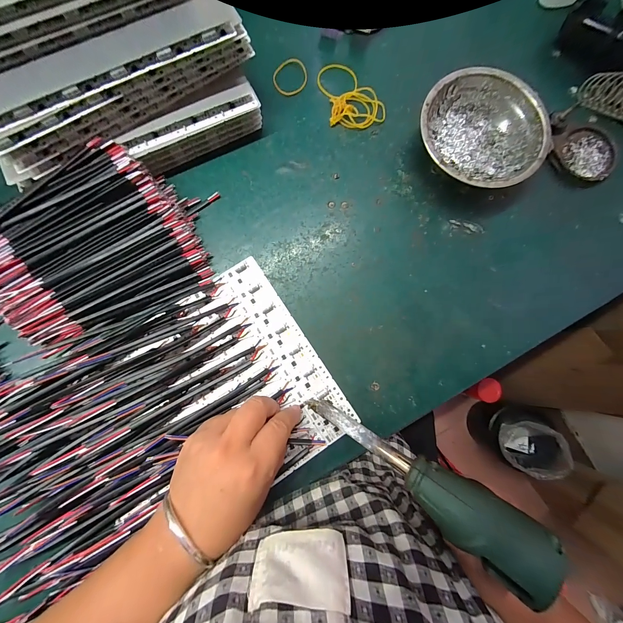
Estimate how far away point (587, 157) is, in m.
0.290
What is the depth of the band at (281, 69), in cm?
30.6
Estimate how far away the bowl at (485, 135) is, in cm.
27.8
